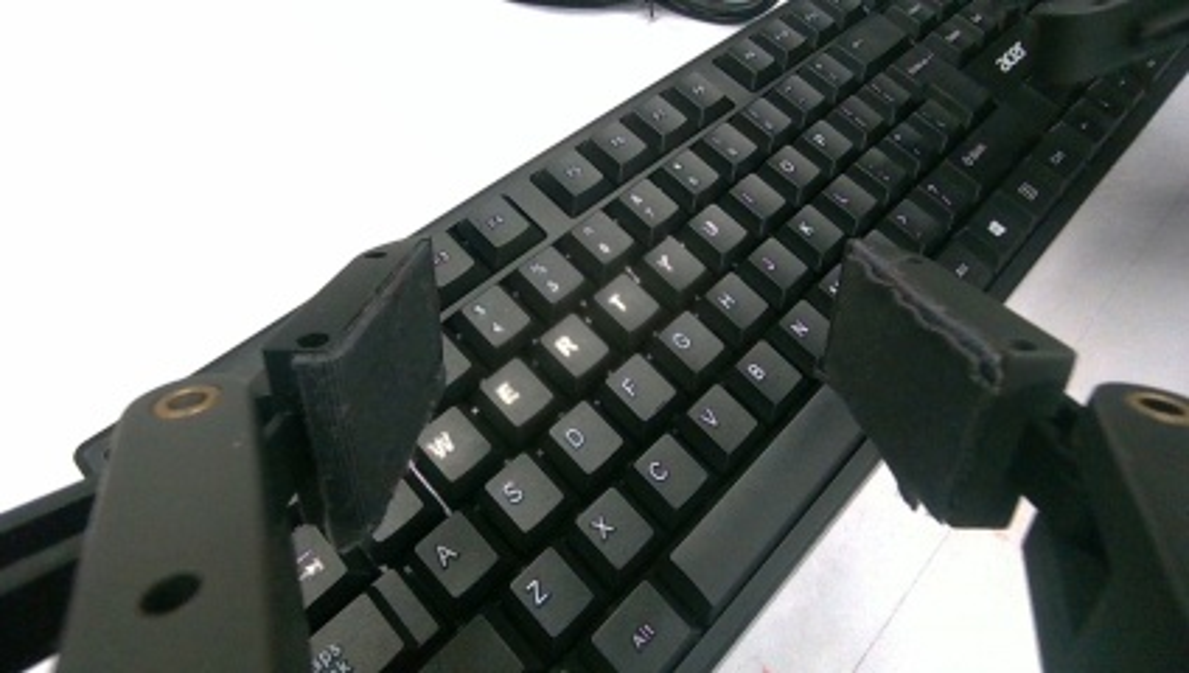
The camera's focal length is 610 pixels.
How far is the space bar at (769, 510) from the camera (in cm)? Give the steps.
Physical span ≈ 1.5 cm
Edges: (738, 482), (788, 526)
Apparent span = √((788 - 738)² + (526 - 482)²) = 67 px
Depth = focal length · physical span / apparent span = 610 · 1.5 / 67 = 13.7 cm
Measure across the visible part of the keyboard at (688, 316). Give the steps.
Physical span ≈ 12.7 cm
Edges: (508, 175), (874, 462)
Apparent span = √((874 - 508)² + (462 - 175)²) = 465 px
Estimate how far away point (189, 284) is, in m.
0.17
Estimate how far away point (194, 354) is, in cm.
15.9
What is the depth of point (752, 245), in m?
0.18
